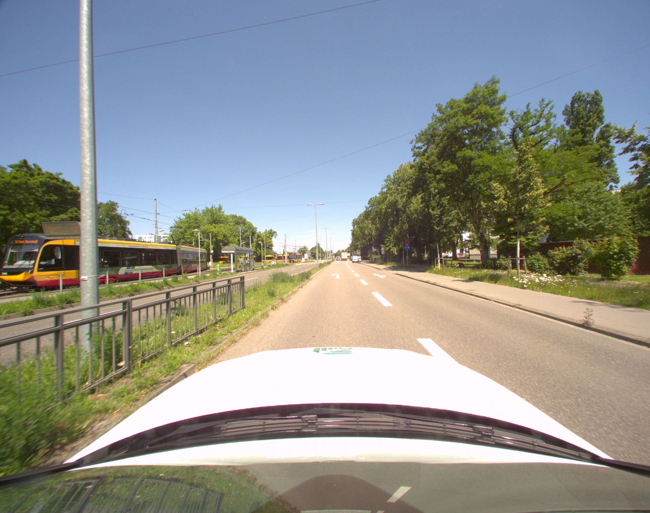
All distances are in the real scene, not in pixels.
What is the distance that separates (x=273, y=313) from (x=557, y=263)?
637 inches

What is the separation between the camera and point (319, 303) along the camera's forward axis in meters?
8.10

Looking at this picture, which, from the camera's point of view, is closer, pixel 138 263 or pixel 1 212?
pixel 138 263

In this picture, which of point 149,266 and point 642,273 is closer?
point 642,273

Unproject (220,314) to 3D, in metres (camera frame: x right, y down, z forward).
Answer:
(-2.49, 1.33, 5.55)

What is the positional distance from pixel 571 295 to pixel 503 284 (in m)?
3.31

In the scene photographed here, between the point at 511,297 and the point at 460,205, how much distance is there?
22082mm

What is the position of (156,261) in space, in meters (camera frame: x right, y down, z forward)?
(-16.59, 0.64, 23.32)

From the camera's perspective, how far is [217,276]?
22335 millimetres

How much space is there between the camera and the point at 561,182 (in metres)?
17.2

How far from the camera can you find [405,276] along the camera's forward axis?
18.7m

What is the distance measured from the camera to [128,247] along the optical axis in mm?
19840

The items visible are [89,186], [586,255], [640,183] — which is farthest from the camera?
[640,183]

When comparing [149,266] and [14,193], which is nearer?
[149,266]

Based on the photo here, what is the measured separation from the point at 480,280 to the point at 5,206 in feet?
157

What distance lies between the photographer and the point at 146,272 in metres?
21.8

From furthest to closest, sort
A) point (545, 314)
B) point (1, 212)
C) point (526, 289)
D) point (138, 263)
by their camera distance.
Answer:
point (1, 212), point (138, 263), point (526, 289), point (545, 314)

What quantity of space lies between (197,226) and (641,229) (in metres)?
87.9

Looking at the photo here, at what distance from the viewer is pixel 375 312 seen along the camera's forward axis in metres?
6.58

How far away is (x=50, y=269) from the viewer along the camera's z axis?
47.5 feet

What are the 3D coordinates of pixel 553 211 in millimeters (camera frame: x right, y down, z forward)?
(15935, -3077, 17285)

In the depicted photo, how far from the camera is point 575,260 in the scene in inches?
525

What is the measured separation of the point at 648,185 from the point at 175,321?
82.4 ft
